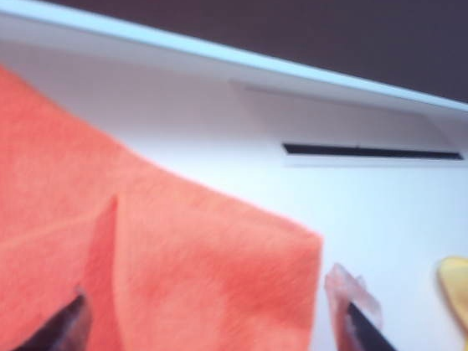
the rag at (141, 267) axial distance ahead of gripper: 67 millimeters.
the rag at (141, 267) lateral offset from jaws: 41 millimeters left.
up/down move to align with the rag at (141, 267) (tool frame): 52 millimeters down.
